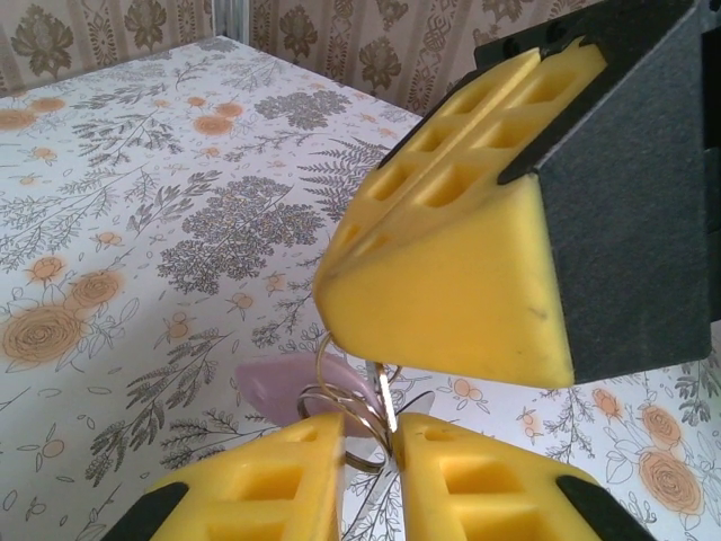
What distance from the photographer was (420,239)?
63 mm

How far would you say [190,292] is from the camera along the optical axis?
1.011ft

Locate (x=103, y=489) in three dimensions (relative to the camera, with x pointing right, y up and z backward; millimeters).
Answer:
(-129, -107, -214)

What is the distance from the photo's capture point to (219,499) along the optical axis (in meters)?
0.060

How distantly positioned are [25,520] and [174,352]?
10.4 cm

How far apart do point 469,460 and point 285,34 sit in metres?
0.742

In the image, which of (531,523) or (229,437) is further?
(229,437)

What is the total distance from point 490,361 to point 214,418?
22.1cm

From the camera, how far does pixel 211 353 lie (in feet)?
0.912

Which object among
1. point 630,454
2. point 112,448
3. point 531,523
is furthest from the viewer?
point 630,454

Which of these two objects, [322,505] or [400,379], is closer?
[322,505]

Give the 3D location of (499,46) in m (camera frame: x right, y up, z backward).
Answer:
(0.036, 0.059, -0.115)

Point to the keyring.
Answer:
(339,395)

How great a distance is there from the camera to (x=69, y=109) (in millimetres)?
440

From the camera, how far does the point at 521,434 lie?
0.278 metres

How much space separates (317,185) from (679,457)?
0.357 m

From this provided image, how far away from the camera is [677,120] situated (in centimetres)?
6.0

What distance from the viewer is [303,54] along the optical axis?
685 mm
